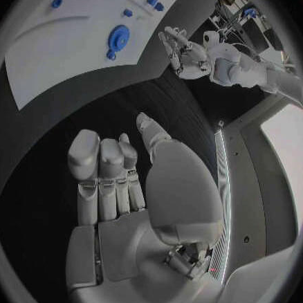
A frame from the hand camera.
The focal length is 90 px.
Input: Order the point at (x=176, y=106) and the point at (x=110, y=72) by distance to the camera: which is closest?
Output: point at (x=110, y=72)
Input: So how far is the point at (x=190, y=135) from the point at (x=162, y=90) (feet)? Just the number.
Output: 2.3
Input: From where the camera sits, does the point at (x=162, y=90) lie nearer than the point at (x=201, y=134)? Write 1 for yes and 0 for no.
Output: 1
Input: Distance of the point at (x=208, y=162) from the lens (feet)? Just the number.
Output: 4.9
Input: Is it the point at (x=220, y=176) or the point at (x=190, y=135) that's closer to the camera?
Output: point at (x=190, y=135)
